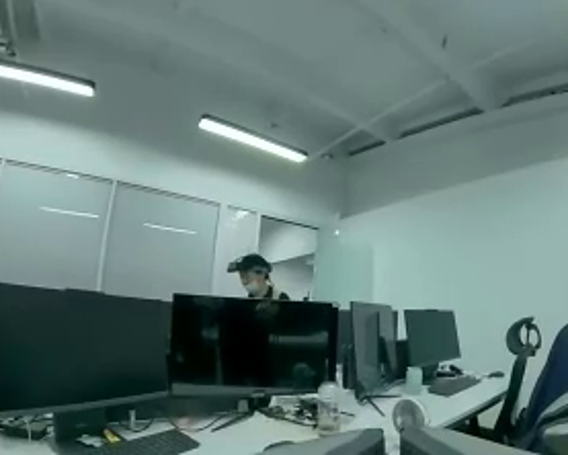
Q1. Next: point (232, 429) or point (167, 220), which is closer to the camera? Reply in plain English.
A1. Of point (232, 429) and point (167, 220), the one in front from the camera's view is point (232, 429).

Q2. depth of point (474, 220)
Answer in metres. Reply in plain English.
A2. The z-distance from the camera to point (474, 220) is 2.77 m.

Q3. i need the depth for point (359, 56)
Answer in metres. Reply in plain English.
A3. The distance from the camera to point (359, 56) is 2.93 m.

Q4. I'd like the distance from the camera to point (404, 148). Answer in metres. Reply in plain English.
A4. Measured from the camera, point (404, 148) is 3.93 m away.

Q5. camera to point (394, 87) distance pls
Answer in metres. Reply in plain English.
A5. Along the camera's viewing axis, point (394, 87) is 3.21 m out.

